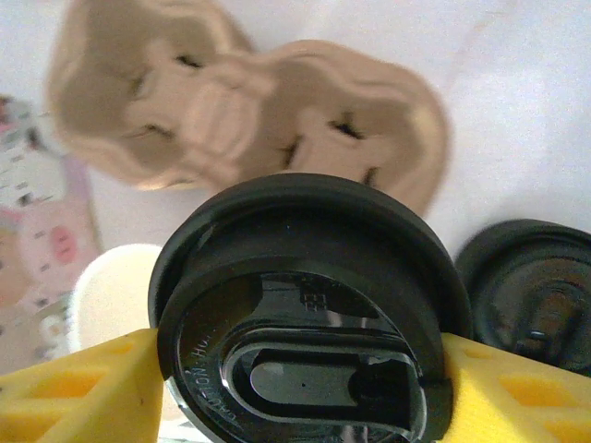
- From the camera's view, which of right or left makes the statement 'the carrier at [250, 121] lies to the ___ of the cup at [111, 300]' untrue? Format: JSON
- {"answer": "left"}
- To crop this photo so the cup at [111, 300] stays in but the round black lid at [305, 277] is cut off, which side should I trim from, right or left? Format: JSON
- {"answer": "right"}
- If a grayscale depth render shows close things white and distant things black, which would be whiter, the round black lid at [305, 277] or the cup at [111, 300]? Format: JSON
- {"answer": "the round black lid"}
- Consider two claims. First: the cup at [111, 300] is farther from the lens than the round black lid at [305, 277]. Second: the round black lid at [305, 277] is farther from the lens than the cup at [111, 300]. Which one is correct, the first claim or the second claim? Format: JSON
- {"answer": "the first claim"}
